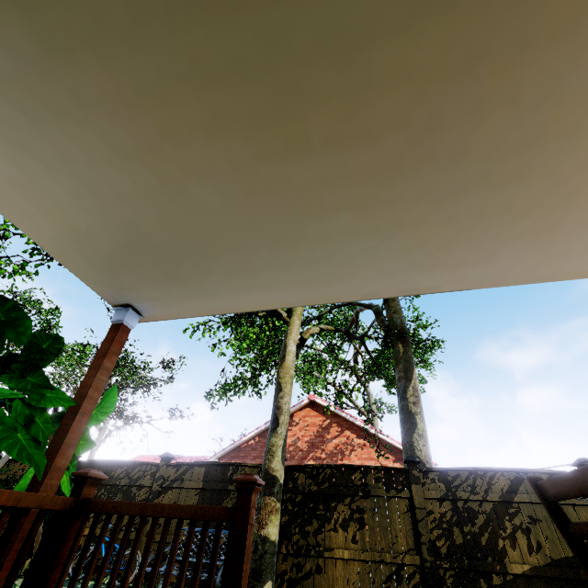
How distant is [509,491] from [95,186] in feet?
26.5

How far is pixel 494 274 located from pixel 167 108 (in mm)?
2543

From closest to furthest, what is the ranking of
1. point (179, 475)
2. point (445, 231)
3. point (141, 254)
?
point (445, 231), point (141, 254), point (179, 475)

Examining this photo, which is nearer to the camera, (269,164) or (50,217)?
(269,164)

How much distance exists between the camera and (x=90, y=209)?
2070 mm

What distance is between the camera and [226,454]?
1562 cm

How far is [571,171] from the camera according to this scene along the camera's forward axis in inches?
66.0

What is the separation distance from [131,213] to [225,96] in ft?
3.58

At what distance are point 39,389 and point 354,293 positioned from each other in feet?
7.97

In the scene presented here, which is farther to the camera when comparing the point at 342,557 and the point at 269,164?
the point at 342,557

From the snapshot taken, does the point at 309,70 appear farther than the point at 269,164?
No

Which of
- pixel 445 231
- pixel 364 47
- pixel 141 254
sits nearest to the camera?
pixel 364 47

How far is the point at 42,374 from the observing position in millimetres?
2008

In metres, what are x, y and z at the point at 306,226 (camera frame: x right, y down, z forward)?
(0.09, -0.48, 2.08)

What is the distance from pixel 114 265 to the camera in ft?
8.26

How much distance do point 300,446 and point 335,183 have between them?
15.7 meters

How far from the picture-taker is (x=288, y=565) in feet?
19.1

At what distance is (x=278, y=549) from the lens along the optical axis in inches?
236

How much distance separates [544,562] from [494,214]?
6.72 meters

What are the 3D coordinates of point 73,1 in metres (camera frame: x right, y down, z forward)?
(-0.93, -1.23, 1.24)

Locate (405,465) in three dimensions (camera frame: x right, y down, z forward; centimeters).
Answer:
(356, 546, 938)

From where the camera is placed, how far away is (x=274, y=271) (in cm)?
247

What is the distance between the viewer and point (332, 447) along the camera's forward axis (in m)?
14.6
